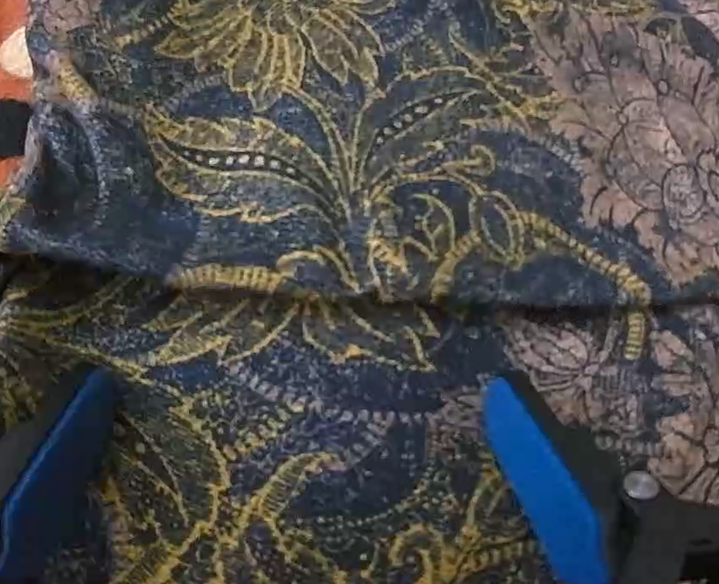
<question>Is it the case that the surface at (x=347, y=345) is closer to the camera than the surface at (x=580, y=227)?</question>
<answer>Yes.</answer>
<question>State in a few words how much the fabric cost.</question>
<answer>Can't tell from the photo.</answer>
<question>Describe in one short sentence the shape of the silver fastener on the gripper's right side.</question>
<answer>It is round.</answer>
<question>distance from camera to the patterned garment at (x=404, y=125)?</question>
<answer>Around 6.3 inches.</answer>
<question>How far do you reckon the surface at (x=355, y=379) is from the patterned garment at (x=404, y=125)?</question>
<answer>Around 3.3 inches.</answer>
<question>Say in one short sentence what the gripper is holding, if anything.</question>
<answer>The gripper's jaws are open and it isn't holding anything, though they are over or against the patterned fabric.</answer>
